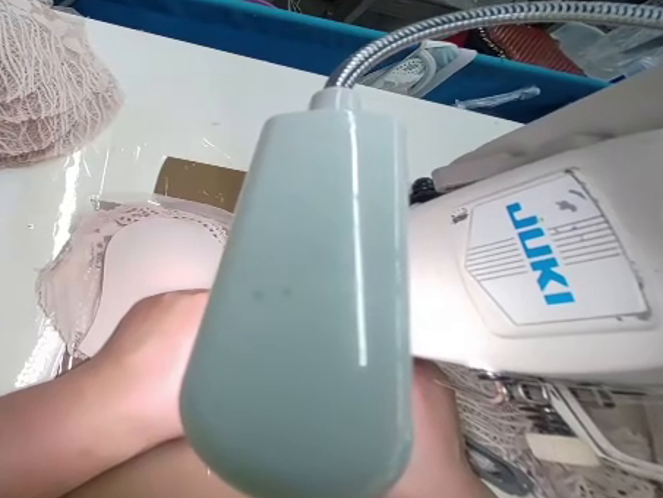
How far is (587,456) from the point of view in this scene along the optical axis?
35.9 centimetres

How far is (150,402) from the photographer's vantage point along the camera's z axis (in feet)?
0.623

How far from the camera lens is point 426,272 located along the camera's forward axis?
0.188 metres

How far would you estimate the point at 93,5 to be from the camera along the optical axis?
0.388 m

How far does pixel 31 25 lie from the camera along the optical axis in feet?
0.710

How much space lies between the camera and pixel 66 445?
0.163m

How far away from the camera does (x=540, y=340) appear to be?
161mm

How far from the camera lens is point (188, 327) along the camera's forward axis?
8.31 inches

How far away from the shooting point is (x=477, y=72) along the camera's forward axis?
68.2 cm
